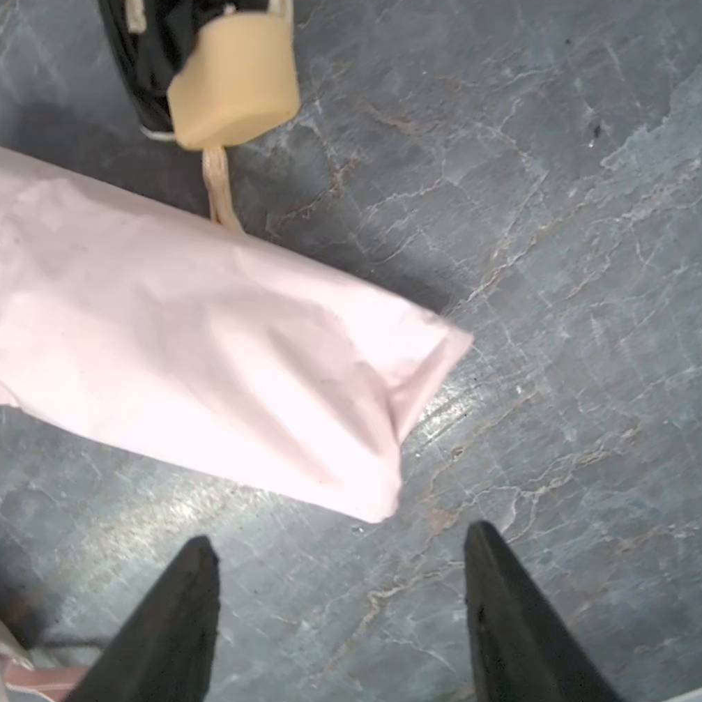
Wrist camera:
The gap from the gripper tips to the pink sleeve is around 10 cm.
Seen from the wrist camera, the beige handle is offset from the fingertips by 3 cm left.
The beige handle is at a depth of 13 cm.
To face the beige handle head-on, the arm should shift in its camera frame up.
